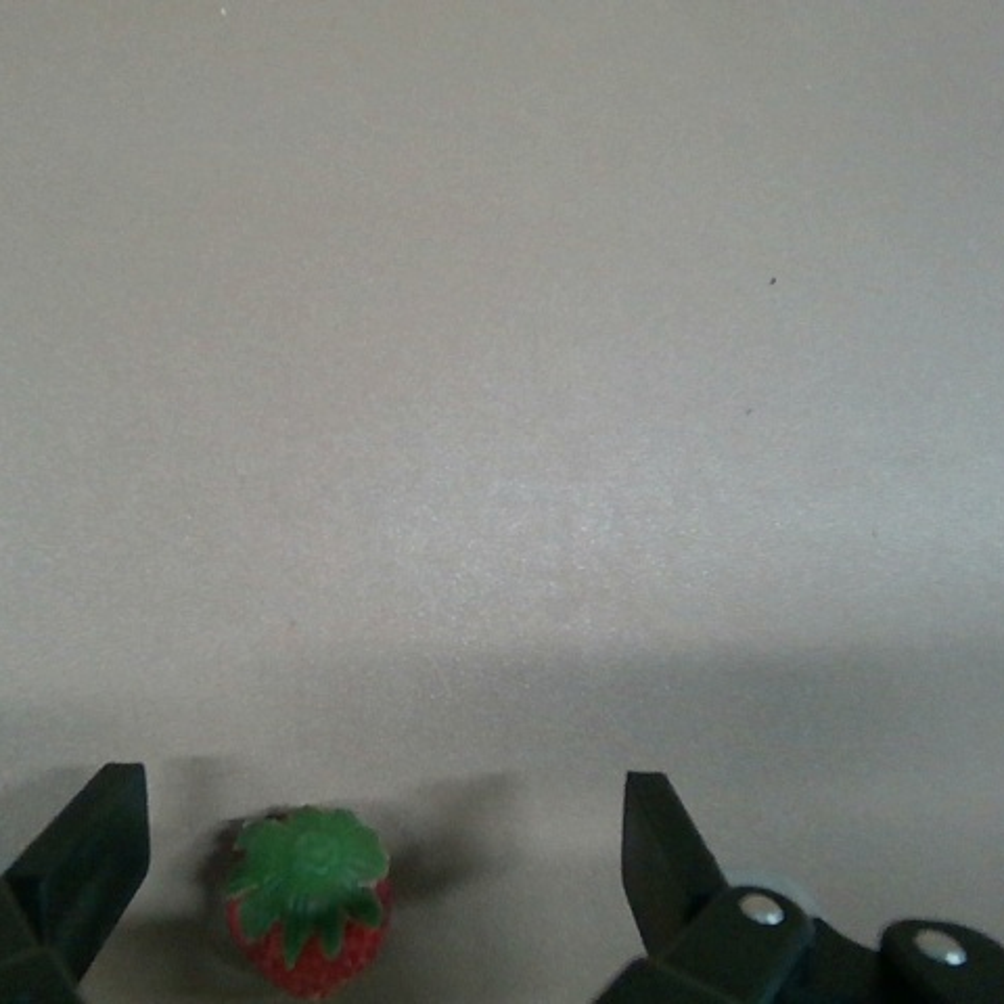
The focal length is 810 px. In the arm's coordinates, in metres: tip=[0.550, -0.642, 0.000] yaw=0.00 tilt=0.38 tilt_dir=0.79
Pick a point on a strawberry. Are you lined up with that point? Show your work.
Strawberry: pixel (308, 887)
Where the gripper would land: (381, 813)
Offset right in the image ≈ -0.018 m
Offset up in the image ≈ -0.008 m
Image right, in the arm's axes = (cos(yaw), sin(yaw)) = (cos(0.00), sin(0.00)) = (1.000, 0.000)
Image up, in the arm's axes = (-sin(yaw), cos(yaw)) = (0.000, 1.000)
Move = offset right × image right + offset up × image up = -0.018 × (1.000, 0.000) + (-0.008) × (0.000, 1.000) = (-0.018, -0.008) m
Target = tip + move = (0.550, -0.642) + (-0.018, -0.008) = (0.532, -0.650) m
Distance to move = √((-0.018)² + (-0.008)²) = 0.01970 m
Lined up (within 0.02 m)? 0.01970 < 0.02, so yes
